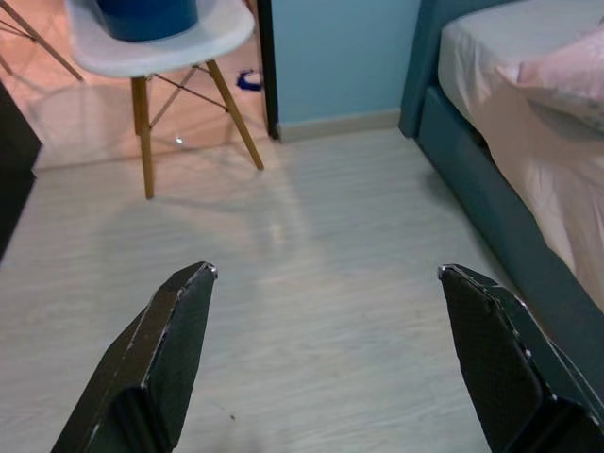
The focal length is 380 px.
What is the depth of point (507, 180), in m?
0.809
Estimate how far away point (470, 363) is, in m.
0.090
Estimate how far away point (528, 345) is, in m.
0.071
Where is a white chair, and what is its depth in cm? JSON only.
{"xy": [170, 57], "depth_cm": 82.1}
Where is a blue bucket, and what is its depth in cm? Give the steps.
Pixel: (147, 14)
Edges: (105, 21), (196, 21)
Apparent span = 196 - 105 = 91 px
Physical span ≈ 20.3 cm
Distance = focal length · physical span / apparent span = 380 · 20.3 / 91 = 84.8 cm
